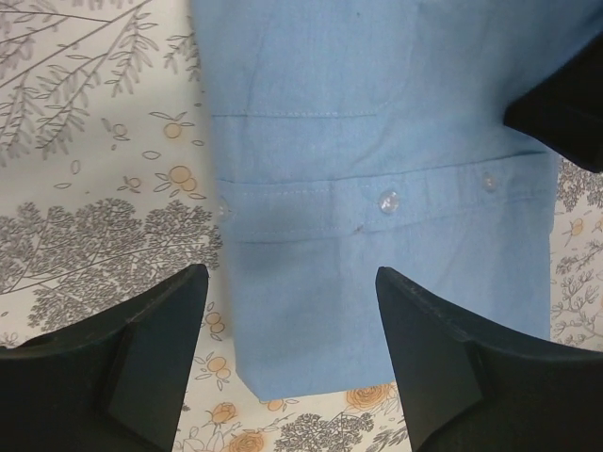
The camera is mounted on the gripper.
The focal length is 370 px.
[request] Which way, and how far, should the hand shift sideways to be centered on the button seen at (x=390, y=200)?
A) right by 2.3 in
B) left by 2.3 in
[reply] A) right by 2.3 in
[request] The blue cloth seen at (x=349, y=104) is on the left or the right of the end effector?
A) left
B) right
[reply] B) right
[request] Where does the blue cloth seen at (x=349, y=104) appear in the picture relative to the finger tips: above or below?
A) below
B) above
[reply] B) above
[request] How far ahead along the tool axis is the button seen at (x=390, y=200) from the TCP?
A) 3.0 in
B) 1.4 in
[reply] A) 3.0 in
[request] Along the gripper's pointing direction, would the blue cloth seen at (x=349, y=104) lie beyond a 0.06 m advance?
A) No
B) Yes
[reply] B) Yes
